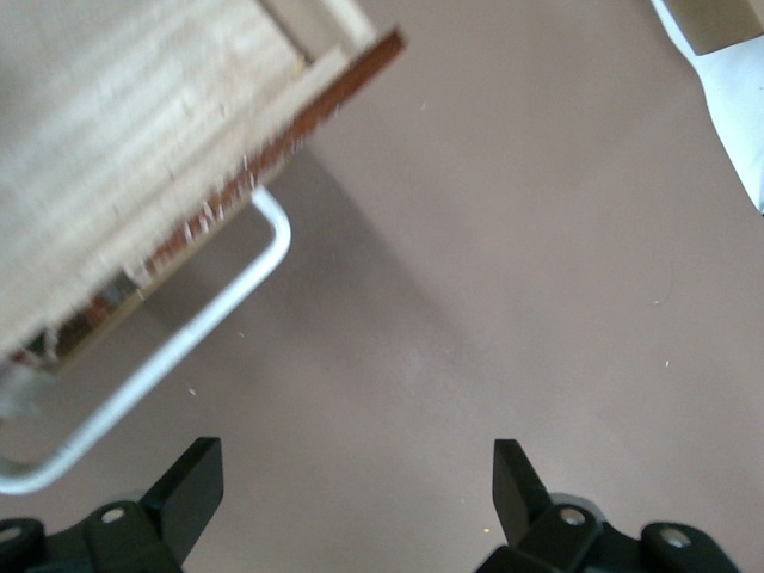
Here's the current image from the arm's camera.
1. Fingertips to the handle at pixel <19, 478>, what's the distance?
14.1 centimetres
